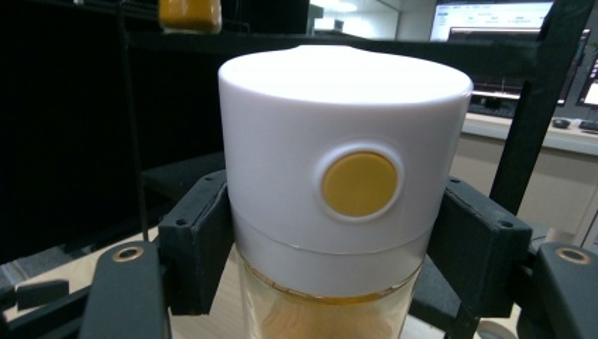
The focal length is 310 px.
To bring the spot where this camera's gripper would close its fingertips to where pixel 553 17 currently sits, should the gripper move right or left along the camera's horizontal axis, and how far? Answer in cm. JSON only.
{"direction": "right", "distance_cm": 10.3}

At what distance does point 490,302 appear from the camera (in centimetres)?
7.3

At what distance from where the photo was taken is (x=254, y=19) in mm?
1496

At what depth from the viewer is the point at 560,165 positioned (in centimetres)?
115.4

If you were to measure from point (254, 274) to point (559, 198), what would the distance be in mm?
1505

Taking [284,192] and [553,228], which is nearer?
[284,192]

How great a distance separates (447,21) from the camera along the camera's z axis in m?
3.817

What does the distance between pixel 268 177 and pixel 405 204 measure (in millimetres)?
30

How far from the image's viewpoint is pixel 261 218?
7.1 centimetres

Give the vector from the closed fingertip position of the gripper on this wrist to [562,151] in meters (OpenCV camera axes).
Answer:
(0.978, -0.072, 1.028)

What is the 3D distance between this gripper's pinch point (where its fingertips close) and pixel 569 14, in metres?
0.130

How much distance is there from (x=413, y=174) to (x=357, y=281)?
29 millimetres

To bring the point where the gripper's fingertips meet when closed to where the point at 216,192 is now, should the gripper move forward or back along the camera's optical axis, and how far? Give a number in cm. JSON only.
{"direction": "back", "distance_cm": 2.8}

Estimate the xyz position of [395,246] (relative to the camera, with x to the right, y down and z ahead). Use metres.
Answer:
(0.023, 0.018, 0.072)

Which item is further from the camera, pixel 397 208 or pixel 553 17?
pixel 553 17

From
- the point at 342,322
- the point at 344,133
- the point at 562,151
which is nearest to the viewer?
the point at 344,133

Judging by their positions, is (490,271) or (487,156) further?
(487,156)

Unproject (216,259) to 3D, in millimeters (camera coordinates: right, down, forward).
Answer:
(-22, 24, 80)

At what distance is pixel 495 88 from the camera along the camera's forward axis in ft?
5.117

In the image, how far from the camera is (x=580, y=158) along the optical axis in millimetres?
1116

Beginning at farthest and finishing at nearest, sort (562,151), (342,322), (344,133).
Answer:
(562,151)
(342,322)
(344,133)

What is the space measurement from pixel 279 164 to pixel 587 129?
1.787 metres

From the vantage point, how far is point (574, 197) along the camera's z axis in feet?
3.779

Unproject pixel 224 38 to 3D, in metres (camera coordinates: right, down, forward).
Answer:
(-0.058, -0.103, 0.241)

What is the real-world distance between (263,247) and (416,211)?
1.46 inches

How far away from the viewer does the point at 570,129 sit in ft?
4.239

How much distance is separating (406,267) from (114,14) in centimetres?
124.5
